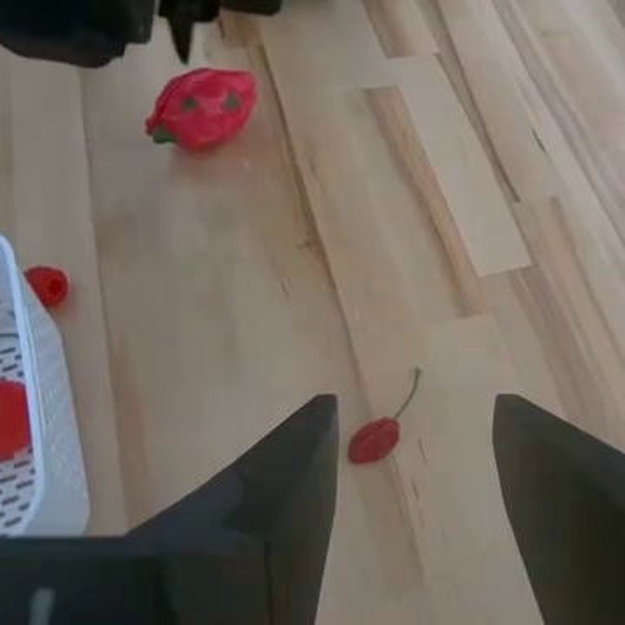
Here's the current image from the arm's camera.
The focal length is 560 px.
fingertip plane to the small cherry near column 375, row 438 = 0.17 m
